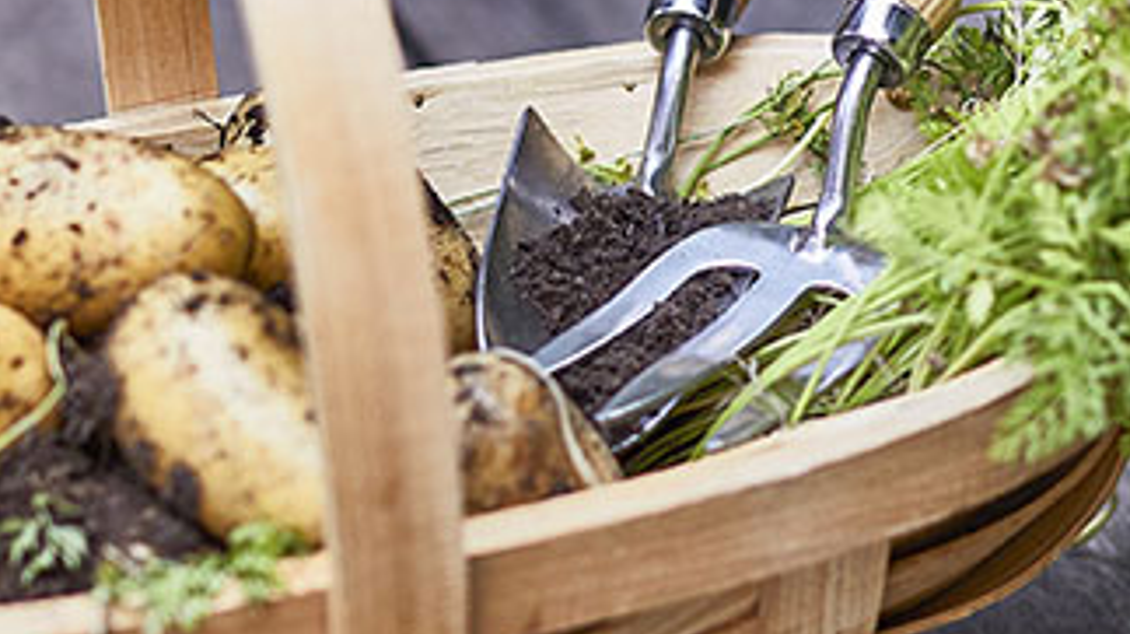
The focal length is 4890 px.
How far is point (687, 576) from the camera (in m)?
1.356
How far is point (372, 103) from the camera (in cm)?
127.2
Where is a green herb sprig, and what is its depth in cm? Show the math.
Location: (194, 579)
Opposite edges: (103, 604), (309, 548)
Span in the image = √((309 − 103)² + (604 − 548)²) = 213 px
True span ≈ 5.7 cm
Depth = focal length × true span ÷ span in the image = 4890 × 5.7 ÷ 213 = 130.9 cm
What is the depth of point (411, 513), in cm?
128.8
